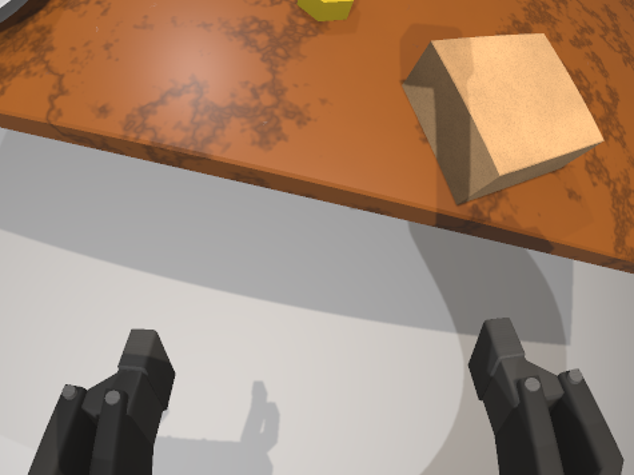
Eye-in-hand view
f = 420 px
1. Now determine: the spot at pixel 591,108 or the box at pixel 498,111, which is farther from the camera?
spot at pixel 591,108
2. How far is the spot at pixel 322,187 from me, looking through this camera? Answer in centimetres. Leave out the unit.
24.9
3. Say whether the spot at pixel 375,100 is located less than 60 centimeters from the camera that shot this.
Yes.
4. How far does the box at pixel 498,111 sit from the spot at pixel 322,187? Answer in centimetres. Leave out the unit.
11.4
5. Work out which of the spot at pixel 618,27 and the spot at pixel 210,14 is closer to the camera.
spot at pixel 210,14
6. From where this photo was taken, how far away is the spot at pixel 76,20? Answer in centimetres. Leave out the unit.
23.9
